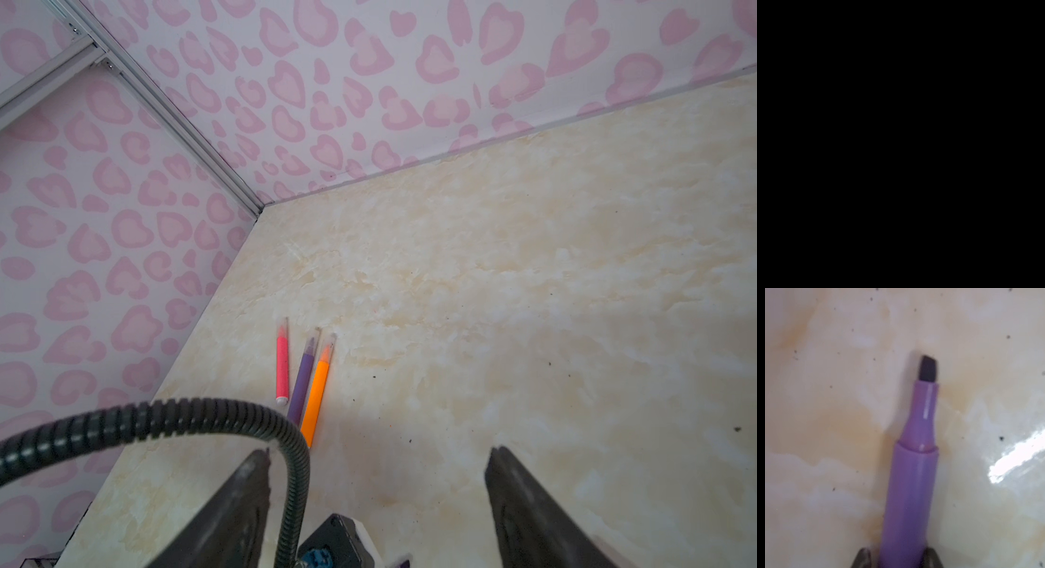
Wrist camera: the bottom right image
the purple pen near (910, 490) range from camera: 8.3 cm
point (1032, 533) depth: 9.4 cm
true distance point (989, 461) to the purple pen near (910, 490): 3.0 cm
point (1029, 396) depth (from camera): 8.5 cm
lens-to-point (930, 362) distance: 8.3 cm
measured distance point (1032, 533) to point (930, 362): 6.8 cm
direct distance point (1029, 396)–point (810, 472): 8.1 cm
